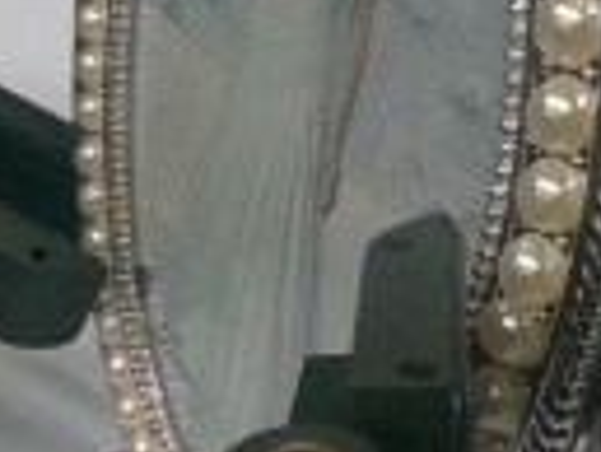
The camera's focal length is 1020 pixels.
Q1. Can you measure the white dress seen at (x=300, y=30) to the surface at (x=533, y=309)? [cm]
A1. ~5.8 cm

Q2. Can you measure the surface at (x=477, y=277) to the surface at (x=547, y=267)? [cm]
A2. ~0.8 cm

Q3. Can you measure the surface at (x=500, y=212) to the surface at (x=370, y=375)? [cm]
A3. ~2.4 cm

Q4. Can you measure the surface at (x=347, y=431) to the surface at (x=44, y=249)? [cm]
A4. ~11.7 cm

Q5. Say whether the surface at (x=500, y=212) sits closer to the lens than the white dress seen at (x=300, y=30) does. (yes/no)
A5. Yes

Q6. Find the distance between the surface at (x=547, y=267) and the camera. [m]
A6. ~0.088 m

